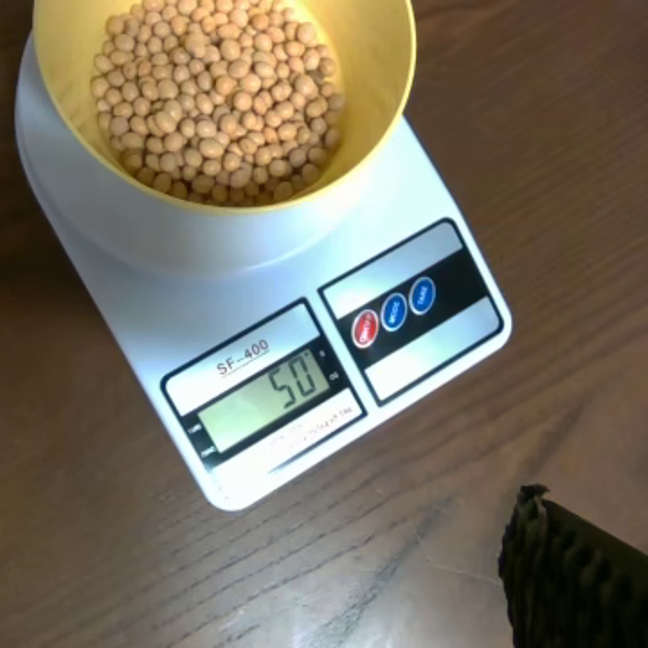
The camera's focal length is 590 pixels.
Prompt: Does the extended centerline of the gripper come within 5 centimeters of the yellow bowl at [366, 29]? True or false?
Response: false

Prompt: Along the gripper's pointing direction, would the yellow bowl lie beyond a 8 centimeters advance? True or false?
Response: true

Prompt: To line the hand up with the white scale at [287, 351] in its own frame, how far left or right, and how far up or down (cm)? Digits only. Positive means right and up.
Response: [1.5, -4.1]

